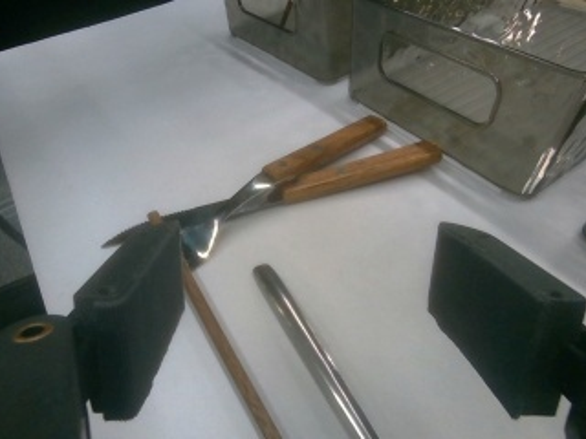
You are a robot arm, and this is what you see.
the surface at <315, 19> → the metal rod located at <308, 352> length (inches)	9
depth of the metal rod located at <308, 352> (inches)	7
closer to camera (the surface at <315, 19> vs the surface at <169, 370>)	surface at <169, 370>
